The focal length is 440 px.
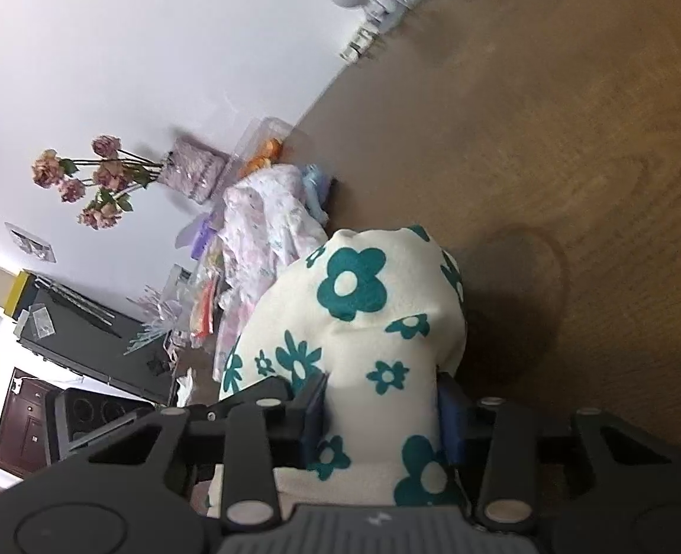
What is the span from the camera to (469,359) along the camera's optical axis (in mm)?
199

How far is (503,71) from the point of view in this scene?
0.882 feet

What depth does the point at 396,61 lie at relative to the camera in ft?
1.612

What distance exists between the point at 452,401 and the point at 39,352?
3554 millimetres

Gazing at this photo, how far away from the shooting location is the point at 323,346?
5.55 inches

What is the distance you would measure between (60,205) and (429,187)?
6.331ft

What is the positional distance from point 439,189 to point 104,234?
197.6 cm

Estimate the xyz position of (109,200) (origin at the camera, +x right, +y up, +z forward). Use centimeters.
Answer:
(-64.1, 20.7, 109.1)

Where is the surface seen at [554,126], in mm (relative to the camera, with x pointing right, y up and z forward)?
(111, 80, 204)

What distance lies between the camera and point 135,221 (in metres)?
1.642

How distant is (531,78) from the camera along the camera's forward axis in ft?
0.778

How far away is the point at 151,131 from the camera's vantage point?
1086mm

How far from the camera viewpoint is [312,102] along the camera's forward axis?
886 mm

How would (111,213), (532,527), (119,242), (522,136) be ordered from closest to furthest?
(532,527), (522,136), (111,213), (119,242)

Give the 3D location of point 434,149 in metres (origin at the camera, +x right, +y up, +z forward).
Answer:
(0.069, 0.095, 0.315)

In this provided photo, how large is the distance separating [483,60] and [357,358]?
0.279 meters

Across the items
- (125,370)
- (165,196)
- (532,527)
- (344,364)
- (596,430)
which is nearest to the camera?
(532,527)

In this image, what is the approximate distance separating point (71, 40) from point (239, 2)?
48.6 centimetres

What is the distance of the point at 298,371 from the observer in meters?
0.148

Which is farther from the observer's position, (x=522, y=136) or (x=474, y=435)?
(x=522, y=136)

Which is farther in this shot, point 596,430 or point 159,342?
point 159,342

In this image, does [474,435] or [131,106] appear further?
[131,106]

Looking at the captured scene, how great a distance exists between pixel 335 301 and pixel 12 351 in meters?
4.728
